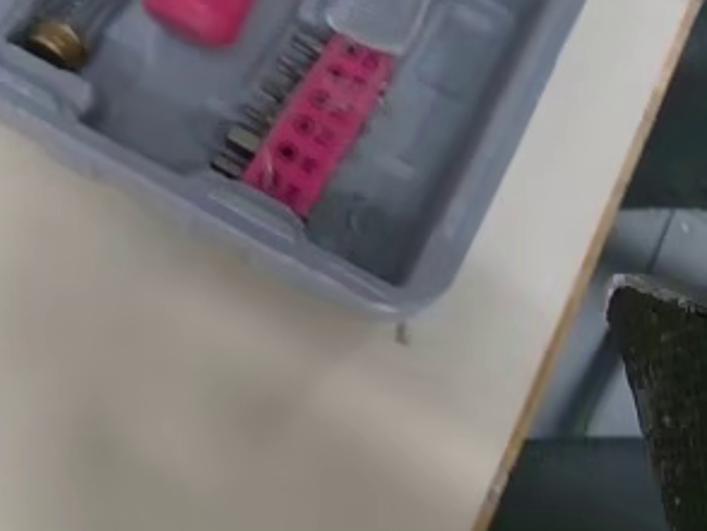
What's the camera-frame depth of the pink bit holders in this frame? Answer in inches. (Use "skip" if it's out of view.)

8.5

